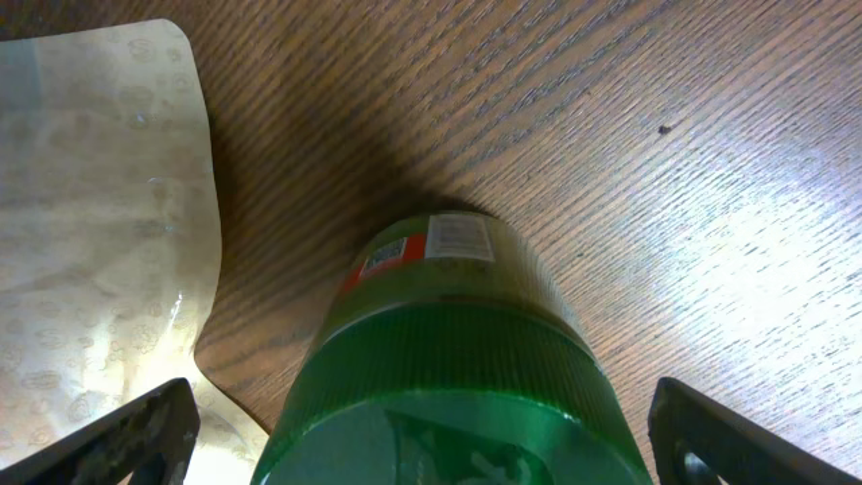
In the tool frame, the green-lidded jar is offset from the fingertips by 0.4 centimetres right, 2.9 centimetres up and 2.8 centimetres back.
